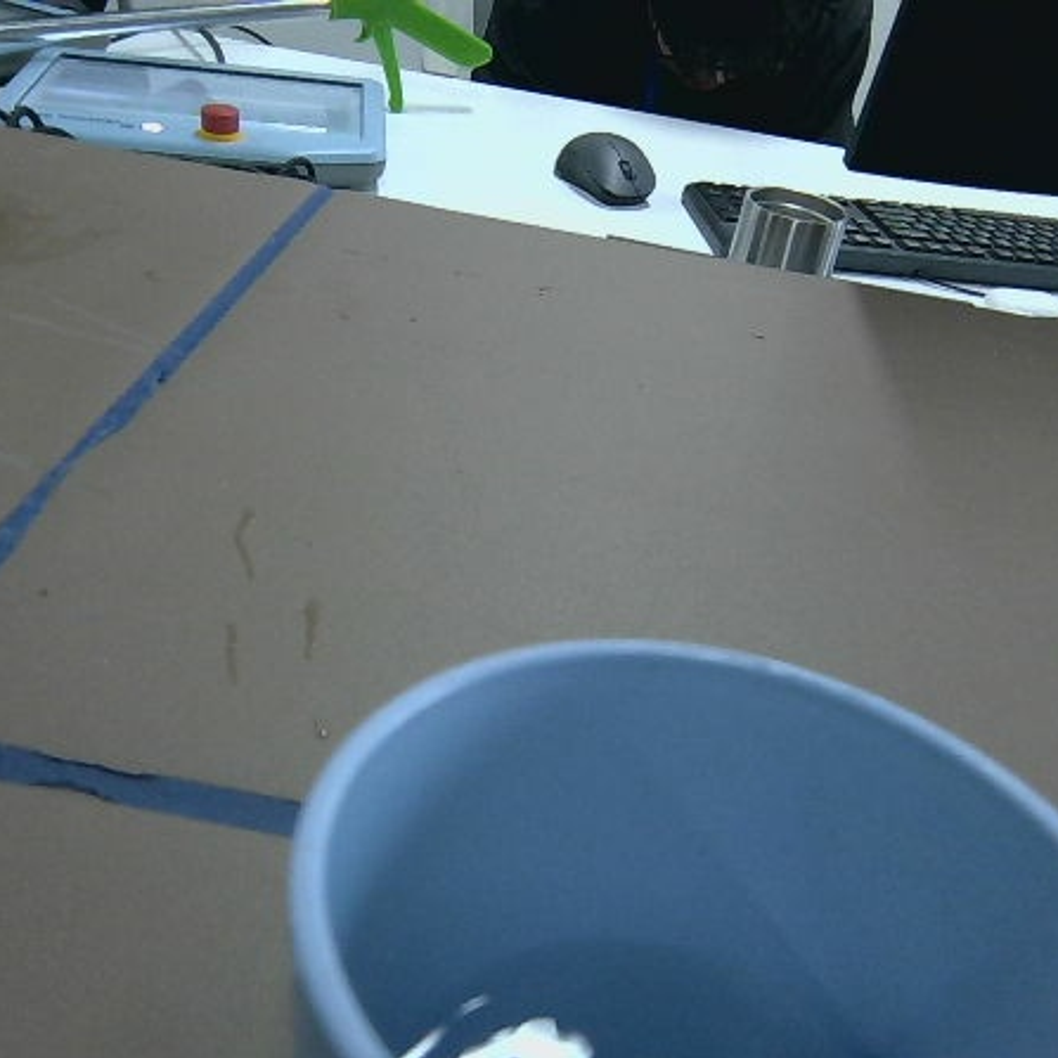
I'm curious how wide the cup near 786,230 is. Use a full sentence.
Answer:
Side to side, the width of the cup near 786,230 is about 6.1 cm.
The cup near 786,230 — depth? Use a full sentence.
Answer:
Measured from the camera, the cup near 786,230 is 65.1 cm away.
